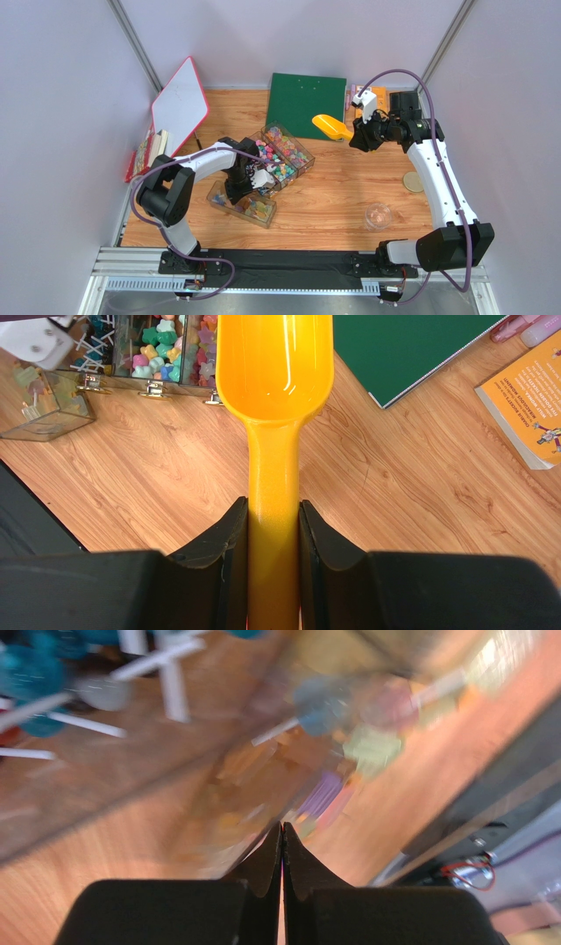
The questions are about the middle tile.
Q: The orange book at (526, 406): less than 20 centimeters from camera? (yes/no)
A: No.
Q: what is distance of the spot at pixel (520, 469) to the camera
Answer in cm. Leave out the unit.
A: 36.3
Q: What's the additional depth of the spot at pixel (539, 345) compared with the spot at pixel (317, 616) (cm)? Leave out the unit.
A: 27.6
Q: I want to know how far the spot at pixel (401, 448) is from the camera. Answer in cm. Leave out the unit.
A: 37.0
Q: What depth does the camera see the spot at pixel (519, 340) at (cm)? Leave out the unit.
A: 35.7
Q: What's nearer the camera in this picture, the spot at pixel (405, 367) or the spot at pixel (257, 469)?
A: spot at pixel (257, 469)
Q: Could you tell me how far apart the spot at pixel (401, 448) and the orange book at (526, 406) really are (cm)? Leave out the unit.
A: 15.4
